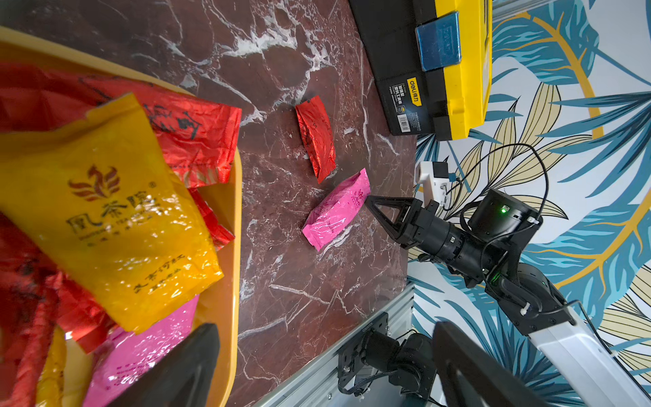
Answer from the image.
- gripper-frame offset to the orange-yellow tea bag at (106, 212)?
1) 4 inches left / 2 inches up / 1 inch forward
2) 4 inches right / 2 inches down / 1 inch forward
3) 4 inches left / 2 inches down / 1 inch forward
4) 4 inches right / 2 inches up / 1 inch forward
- 1) 4 inches left / 2 inches up / 1 inch forward
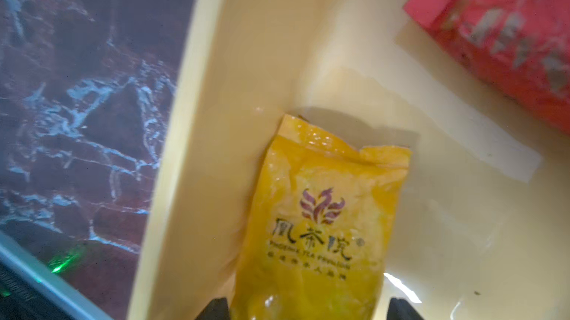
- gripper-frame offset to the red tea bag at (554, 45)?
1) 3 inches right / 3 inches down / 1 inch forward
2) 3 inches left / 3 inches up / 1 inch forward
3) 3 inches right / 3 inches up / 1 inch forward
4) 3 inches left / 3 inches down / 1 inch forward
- 3) 3 inches right / 3 inches up / 1 inch forward
